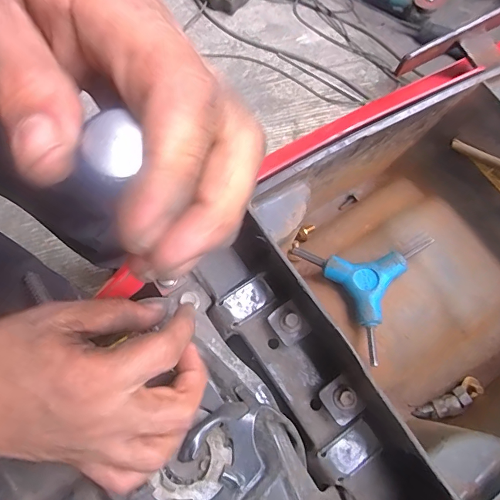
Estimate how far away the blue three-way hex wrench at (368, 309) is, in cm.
30.1
